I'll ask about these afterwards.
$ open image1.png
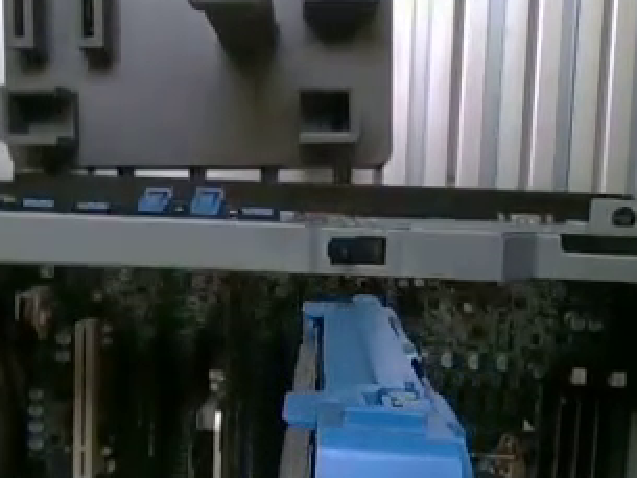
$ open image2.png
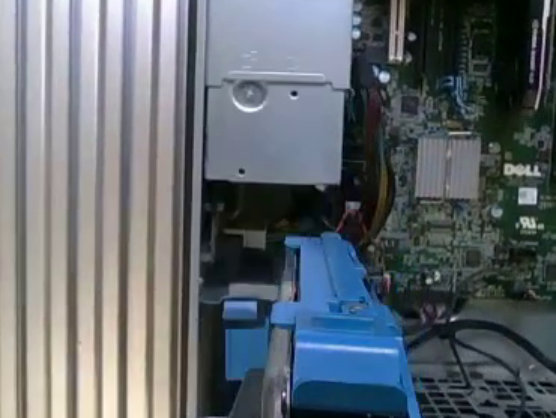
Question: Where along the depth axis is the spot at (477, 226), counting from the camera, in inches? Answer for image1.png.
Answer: Roughly 12.1 inches.

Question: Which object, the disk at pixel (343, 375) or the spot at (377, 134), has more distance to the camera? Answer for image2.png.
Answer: The more distant is the spot at (377, 134).

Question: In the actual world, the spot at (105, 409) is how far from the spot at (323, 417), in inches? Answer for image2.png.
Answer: Just about 15.5 inches.

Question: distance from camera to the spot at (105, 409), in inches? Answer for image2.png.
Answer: Around 17.8 inches.

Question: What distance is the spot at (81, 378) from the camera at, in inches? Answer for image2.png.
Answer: Looks like 17.7 inches.

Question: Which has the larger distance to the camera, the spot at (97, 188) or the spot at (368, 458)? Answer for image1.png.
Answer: The spot at (97, 188) is farther.

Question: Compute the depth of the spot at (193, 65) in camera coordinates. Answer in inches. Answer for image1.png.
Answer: Depth: 17.3 inches.

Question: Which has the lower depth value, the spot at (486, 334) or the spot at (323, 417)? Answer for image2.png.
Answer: The spot at (323, 417) is closer to the camera.

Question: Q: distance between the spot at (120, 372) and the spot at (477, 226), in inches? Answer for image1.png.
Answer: 8.5 inches

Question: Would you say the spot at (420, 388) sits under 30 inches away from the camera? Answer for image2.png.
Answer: yes

